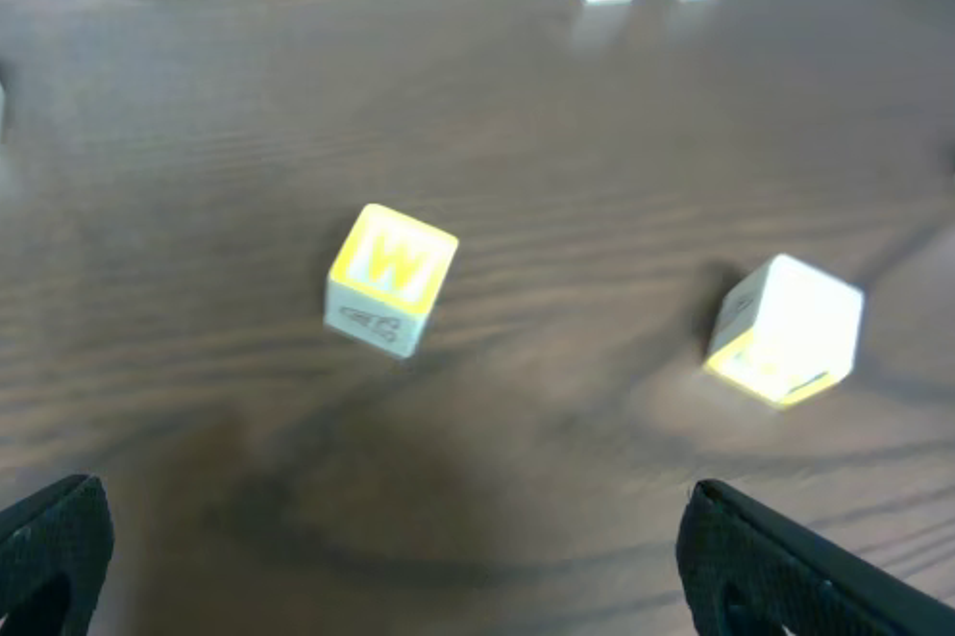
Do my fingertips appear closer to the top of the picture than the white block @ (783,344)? no
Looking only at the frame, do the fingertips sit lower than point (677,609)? no
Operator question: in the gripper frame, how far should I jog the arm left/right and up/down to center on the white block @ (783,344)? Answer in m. right by 0.118 meters and down by 0.024 meters
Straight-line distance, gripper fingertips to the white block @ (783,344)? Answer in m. 0.150 meters
